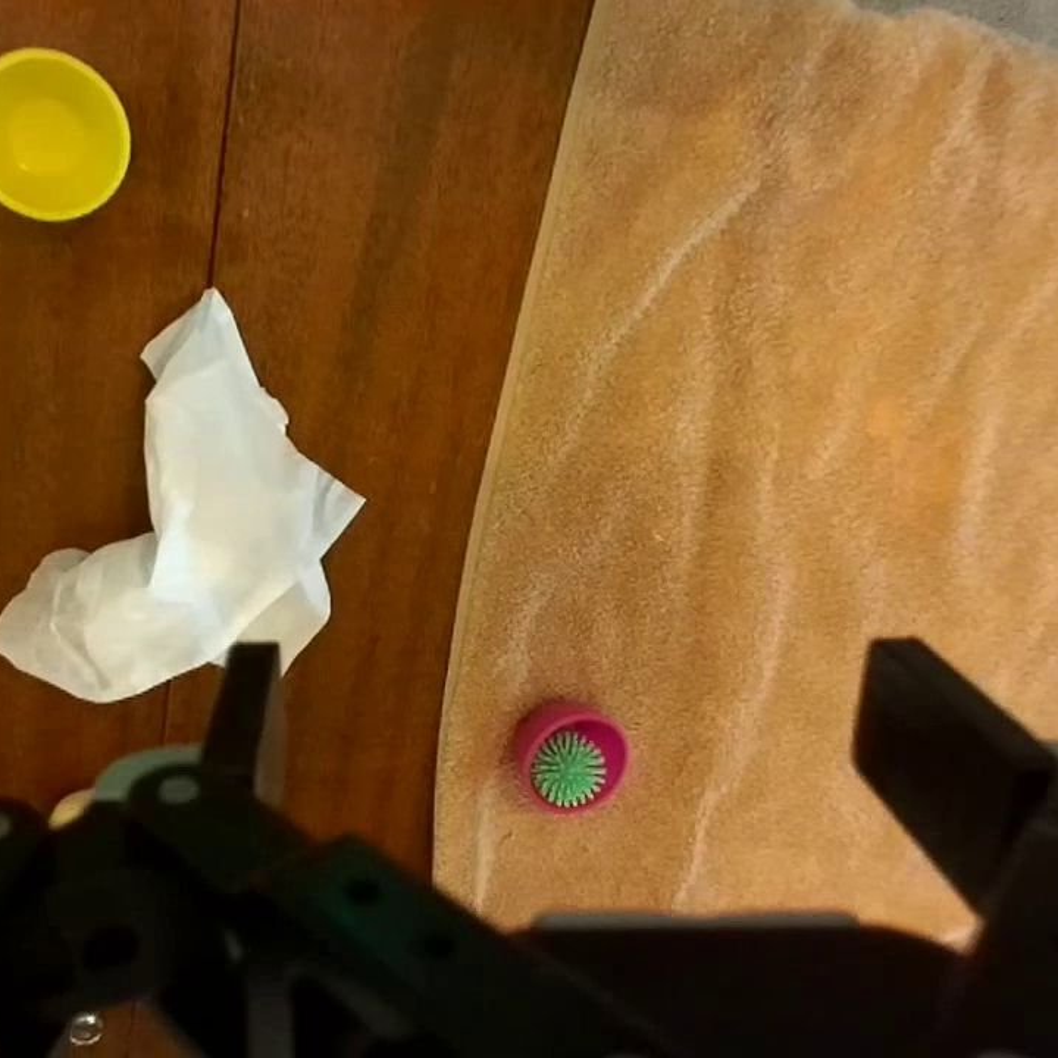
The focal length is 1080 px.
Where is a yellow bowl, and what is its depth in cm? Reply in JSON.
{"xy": [46, 137], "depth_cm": 42.4}
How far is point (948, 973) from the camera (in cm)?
8.9
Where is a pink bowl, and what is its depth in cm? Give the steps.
Pixel: (613, 733)
Edge pixels: (510, 757), (628, 757)
Span in the image = 628 − 510 = 118 px
Physical span ≈ 6.2 cm
Depth = focal length × physical span ÷ span in the image = 1080 × 6.2 ÷ 118 = 56.7 cm
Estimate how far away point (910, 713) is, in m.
0.144
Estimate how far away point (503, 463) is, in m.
0.522
